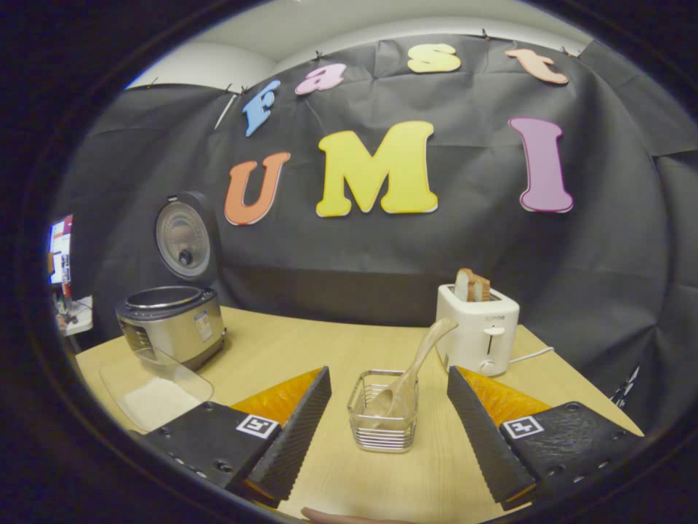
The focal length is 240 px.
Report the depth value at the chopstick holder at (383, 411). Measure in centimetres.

20.9

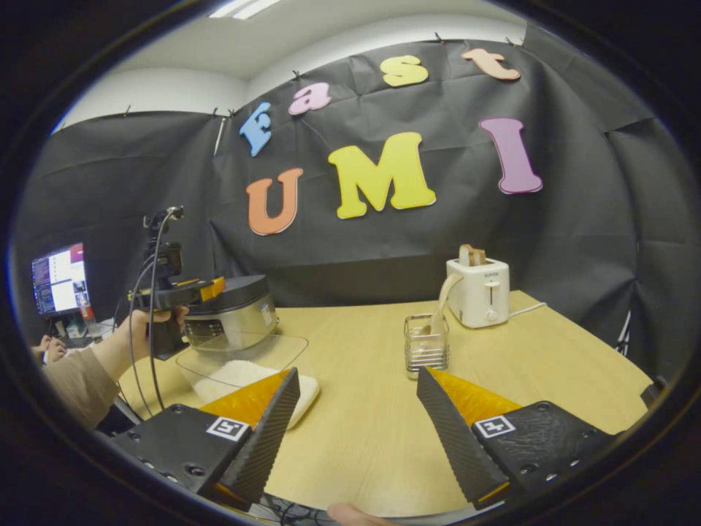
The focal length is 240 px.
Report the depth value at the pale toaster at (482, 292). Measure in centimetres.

47.5

